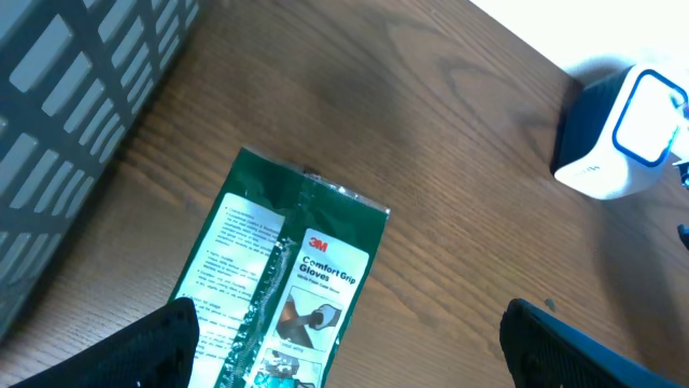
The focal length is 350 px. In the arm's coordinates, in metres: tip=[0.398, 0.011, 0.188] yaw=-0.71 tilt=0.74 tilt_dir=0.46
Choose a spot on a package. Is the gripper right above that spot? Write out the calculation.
Package: at (281, 260)
Going straight down, the gripper lands at: (262, 285)
Offset right in the picture ≈ 0.013 m
Offset up in the picture ≈ 0.019 m
Picture right, in the arm's axes = (cos(yaw), sin(yaw)) = (cos(-0.71), sin(-0.71)) = (0.758, -0.652)
Picture up, in the arm's axes = (-sin(yaw), cos(yaw)) = (0.652, 0.758)
Move = offset right × picture right + offset up × picture up = 0.013 × (0.758, -0.652) + 0.019 × (0.652, 0.758) = (0.022, 0.006) m
Target = tip + move = (0.398, 0.011) + (0.022, 0.006) = (0.420, 0.017) m
Distance to move = √(0.022² + 0.006²) = 0.023 m
Lined up (within 0.02 m)? 0.023 ≥ 0.02, so no
